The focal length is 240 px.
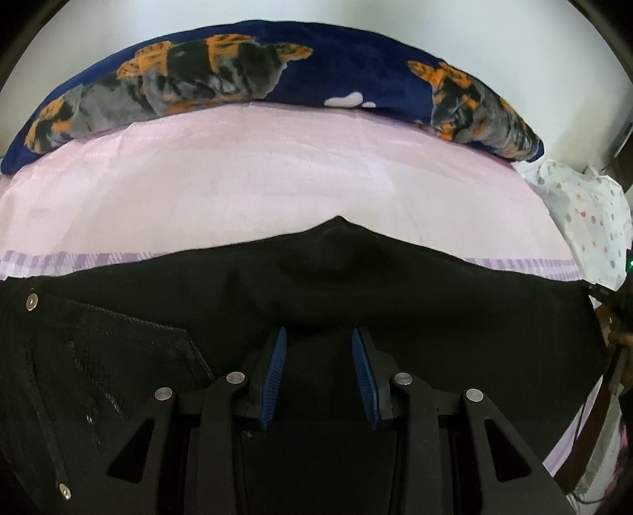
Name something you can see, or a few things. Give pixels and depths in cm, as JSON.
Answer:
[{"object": "pink sheet", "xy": [257, 178], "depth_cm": 18.1}, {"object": "pants", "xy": [316, 277], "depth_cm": 13.7}]

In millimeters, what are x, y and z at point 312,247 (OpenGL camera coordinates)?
(-3, 12, -148)

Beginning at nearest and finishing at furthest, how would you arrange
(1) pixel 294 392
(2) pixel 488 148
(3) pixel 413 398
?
(3) pixel 413 398 → (1) pixel 294 392 → (2) pixel 488 148

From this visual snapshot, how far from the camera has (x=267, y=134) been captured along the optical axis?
21.8 cm

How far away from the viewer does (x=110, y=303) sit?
0.10 metres

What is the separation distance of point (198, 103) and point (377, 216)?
0.813 feet

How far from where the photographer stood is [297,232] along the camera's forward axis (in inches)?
6.37

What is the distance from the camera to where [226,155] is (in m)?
0.19

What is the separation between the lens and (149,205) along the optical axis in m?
0.15

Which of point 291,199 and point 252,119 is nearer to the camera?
point 291,199

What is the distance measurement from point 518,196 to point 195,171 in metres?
0.50

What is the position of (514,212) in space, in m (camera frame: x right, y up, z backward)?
(0.303, 0.085, -0.278)

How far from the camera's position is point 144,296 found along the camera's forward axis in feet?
0.35

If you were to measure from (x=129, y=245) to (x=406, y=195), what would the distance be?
0.763 ft

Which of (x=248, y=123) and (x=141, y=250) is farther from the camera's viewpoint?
(x=248, y=123)

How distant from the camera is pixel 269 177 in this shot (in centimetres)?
18.5

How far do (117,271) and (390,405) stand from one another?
0.498 ft

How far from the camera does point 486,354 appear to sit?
13.7 centimetres
